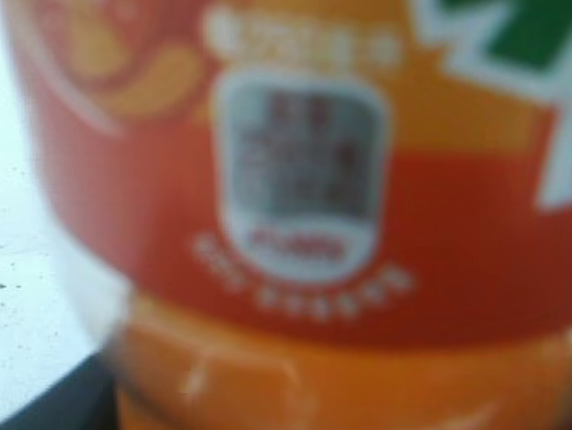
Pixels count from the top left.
1. Can you tell how far the spot at pixel <8, 315> is from the camera? No need to be exact.
0.20 metres
2. Can you tell how far the spot at pixel <8, 118> is from the camera? No need to be exact.
0.28 metres
3. Can you tell how far the spot at pixel <56, 287> is from the camera? No need to be exact.
0.20 metres
4. Can you tell how far the spot at pixel <17, 372> is from the camera? No need to be exact.
0.18 metres
5. Can you tell how far the spot at pixel <7, 117> is from the camera? No need to be exact.
0.28 metres
6. Can you tell how far the spot at pixel <39, 254> is from the camera? No need to be exact.
0.22 metres
7. how far away is the spot at pixel <8, 118> from the spot at pixel <39, 254>
No need to be exact.
0.09 metres
